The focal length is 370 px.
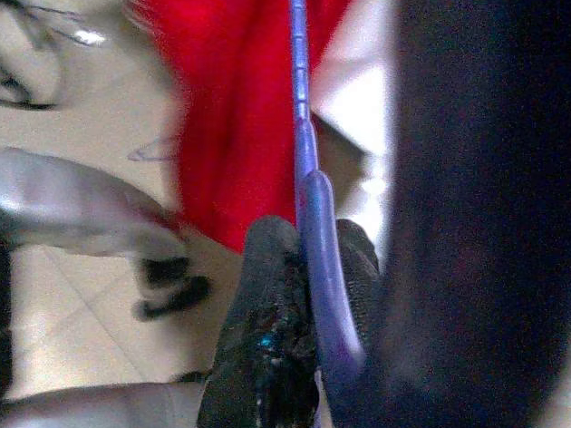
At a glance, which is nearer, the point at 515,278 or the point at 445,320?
the point at 445,320

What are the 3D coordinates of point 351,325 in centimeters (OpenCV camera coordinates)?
(1.3, 2.2, 7.4)

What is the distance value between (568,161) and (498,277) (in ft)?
0.11

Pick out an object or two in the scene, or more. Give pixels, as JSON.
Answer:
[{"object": "thin blue hanger", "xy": [307, 224]}]

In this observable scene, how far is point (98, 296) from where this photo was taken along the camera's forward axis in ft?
3.00

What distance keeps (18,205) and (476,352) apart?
45.5 cm

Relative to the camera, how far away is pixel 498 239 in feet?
0.33

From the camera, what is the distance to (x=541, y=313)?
0.08 meters

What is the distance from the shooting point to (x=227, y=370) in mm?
61

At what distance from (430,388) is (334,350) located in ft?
0.06

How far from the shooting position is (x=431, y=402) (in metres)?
0.06

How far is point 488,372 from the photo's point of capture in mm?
68

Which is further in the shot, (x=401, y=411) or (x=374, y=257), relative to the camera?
(x=374, y=257)

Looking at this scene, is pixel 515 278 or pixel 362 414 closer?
pixel 362 414

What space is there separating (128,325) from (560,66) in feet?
3.17

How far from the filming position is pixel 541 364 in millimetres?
72

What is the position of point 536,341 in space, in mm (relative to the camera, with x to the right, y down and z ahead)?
(50, 26, 74)

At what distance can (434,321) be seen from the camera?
0.219ft
